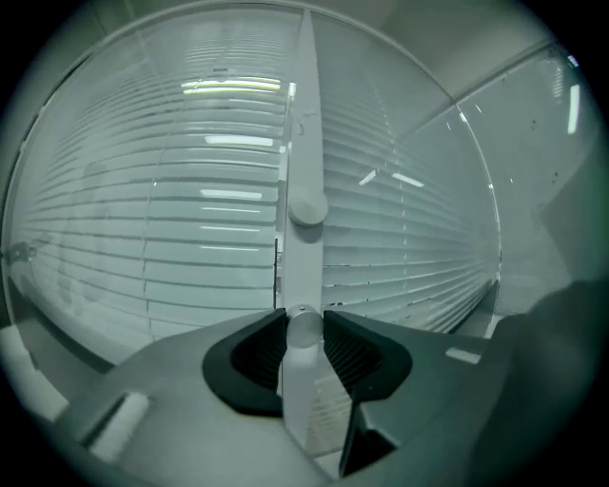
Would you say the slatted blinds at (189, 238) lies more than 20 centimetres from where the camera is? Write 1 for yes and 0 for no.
0
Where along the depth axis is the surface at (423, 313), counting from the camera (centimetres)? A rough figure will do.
20 centimetres
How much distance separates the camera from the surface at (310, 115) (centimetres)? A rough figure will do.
12 centimetres
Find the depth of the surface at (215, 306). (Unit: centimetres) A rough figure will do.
11 centimetres
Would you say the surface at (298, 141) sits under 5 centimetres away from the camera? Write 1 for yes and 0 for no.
0
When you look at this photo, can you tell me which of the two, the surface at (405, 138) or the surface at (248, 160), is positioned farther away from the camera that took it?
the surface at (405, 138)
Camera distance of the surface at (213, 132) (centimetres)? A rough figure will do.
12 centimetres
